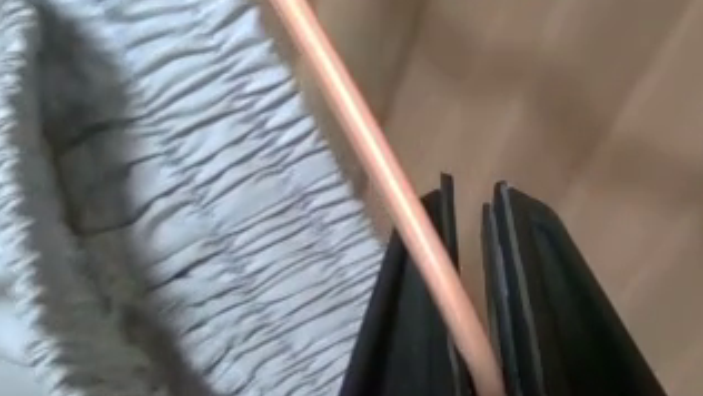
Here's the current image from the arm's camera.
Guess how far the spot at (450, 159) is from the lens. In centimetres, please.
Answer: approximately 67.9 centimetres
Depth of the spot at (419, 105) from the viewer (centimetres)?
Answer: approximately 66.5 centimetres
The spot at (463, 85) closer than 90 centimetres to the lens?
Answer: yes
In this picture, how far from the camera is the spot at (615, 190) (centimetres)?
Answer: approximately 61.4 centimetres
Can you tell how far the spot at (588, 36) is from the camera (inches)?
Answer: approximately 22.0 inches
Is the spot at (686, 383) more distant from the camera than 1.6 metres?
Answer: no
